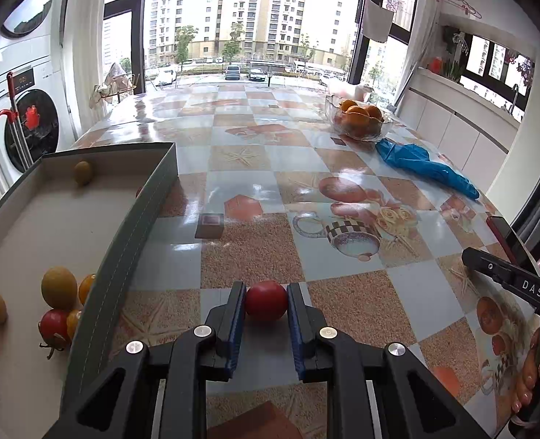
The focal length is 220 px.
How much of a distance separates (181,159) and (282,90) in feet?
1.442

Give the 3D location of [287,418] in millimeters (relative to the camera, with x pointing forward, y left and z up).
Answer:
(76, -9, -94)

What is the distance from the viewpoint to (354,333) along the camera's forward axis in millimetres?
114

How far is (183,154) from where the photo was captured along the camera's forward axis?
23.9cm

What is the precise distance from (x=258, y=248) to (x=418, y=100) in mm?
2041

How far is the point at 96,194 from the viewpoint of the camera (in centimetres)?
17.1

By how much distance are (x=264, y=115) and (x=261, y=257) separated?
11.74 inches

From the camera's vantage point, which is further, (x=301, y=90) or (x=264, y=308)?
(x=301, y=90)

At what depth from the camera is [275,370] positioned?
95 mm

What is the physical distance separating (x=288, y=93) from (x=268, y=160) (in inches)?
15.01

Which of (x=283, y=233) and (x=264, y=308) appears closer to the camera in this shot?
(x=264, y=308)

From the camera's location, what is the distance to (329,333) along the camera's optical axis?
0.243 ft

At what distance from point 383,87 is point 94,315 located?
7.678ft

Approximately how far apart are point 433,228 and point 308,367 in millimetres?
215

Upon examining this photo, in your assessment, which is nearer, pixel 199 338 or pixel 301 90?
pixel 199 338

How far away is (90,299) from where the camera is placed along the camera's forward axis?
7.3 centimetres

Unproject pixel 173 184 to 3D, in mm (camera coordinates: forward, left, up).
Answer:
(195, 90, 33)

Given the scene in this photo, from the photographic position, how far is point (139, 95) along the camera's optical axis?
0.476 metres

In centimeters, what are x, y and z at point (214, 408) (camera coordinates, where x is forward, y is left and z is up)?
(7.6, 2.6, -8.8)

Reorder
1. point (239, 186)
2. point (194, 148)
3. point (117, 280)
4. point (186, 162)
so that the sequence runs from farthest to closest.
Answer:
point (194, 148) > point (186, 162) > point (239, 186) > point (117, 280)

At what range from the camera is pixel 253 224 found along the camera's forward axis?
0.557 ft

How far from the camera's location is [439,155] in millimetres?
390

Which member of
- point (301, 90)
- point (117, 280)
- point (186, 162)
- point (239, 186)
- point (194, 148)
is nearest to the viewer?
point (117, 280)
